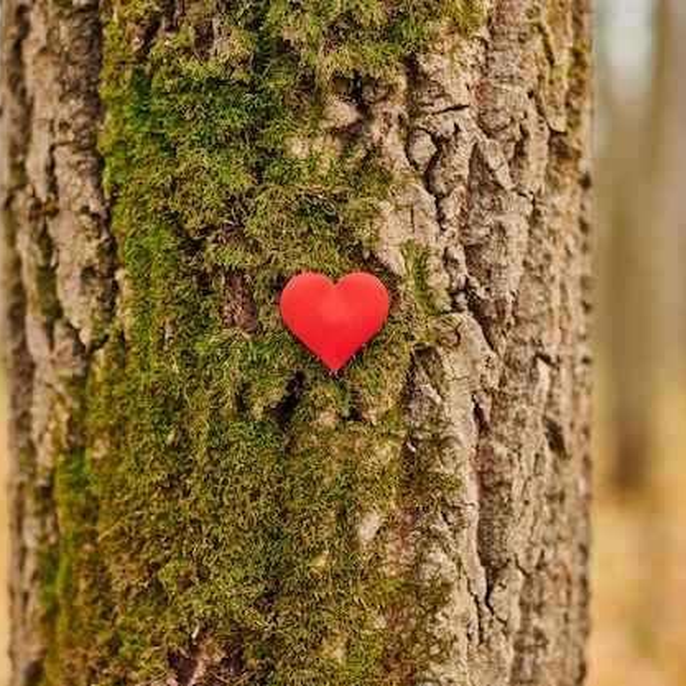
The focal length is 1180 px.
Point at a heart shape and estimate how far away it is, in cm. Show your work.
Pixel: (334, 313)
Edges: (283, 315), (389, 308)
Apparent size = √((389 − 283)² + (315 − 308)²) = 106 px
Physical size ≈ 5.0 cm
Distance from the camera = focal length × physical size ÷ apparent size = 1180 × 5.0 ÷ 106 = 55.7 cm
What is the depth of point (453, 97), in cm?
57.9
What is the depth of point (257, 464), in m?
0.575
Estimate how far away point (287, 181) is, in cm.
57.0
